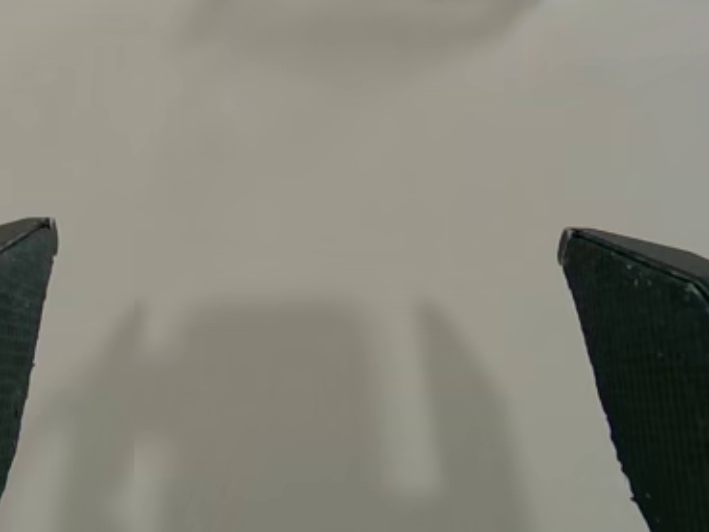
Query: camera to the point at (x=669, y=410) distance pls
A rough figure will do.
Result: Somewhere near 84 mm.
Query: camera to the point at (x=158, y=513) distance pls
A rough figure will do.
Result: Somewhere near 191 mm.
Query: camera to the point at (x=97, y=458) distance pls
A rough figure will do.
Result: Somewhere near 202 mm.
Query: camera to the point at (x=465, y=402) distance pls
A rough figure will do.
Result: Somewhere near 190 mm.
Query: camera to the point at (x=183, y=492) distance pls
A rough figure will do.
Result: Somewhere near 193 mm.
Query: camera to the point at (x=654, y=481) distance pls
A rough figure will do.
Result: Somewhere near 87 mm.
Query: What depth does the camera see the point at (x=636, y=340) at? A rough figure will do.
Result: It's 90 mm away.
